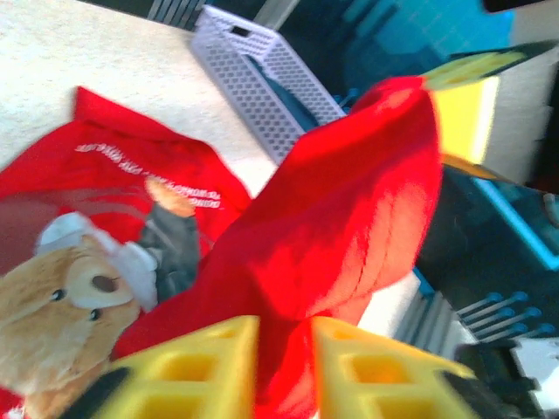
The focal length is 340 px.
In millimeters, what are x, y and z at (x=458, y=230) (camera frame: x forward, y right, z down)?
(690, 365, 43)

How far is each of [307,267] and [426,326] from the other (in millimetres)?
612

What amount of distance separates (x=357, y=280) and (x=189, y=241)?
0.927 ft

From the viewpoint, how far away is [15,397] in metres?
0.20

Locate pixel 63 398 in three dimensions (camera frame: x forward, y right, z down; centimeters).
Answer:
(20.2, -13.0, 11.4)

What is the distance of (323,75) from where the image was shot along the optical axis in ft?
2.56

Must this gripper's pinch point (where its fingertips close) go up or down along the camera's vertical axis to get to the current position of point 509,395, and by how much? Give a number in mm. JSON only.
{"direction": "down", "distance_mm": 169}

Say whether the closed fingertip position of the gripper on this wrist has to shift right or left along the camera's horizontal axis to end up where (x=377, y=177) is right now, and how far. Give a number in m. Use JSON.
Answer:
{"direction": "right", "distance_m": 0.030}

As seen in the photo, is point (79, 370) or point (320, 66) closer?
point (79, 370)

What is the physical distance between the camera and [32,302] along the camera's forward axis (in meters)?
0.23

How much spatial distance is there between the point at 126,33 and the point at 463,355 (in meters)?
0.69

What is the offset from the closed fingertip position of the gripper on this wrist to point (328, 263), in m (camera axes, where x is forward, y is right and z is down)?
(0.008, 0.013, -0.018)

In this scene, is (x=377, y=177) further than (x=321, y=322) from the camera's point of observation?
Yes

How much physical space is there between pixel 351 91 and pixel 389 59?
0.10m

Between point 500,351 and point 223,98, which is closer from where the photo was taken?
point 500,351

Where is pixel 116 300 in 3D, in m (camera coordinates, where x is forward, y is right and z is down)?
(0.227, -0.110, 0.062)

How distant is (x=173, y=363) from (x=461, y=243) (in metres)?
0.74

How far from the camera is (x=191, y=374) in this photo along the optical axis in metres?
0.07

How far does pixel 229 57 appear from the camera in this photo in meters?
0.60

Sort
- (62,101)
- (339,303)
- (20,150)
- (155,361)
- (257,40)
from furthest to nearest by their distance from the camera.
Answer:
(257,40) > (62,101) > (20,150) > (339,303) > (155,361)

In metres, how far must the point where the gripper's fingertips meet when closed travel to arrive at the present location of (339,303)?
0.02

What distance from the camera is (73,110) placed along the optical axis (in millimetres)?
381

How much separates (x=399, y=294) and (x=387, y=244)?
1.860ft

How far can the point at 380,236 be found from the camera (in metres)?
0.10

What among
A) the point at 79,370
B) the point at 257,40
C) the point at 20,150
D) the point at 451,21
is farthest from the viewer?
the point at 257,40

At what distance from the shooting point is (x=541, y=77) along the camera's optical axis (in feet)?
0.46

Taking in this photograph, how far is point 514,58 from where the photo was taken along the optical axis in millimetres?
142
